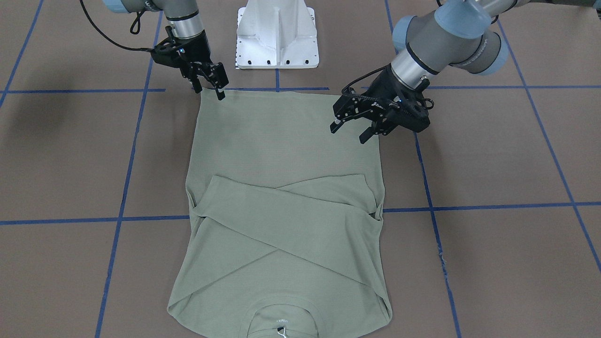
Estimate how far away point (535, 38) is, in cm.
114.0
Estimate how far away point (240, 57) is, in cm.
102.7
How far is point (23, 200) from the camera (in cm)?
81.6
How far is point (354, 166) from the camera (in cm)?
89.6
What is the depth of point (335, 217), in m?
0.829
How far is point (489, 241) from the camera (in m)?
0.828
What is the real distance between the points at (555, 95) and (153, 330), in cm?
132.7
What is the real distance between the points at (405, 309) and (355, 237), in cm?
19.6
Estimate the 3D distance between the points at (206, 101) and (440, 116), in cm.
70.5
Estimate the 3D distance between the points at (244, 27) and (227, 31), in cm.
9.0
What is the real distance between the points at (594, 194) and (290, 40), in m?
0.981
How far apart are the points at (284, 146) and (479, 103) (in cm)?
63.1
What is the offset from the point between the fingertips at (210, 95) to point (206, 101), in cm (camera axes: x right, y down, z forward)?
-3.0, 0.2, 6.1
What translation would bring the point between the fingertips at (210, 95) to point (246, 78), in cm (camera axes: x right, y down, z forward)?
7.9, -8.0, 11.5
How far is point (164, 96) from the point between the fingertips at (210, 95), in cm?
17.1
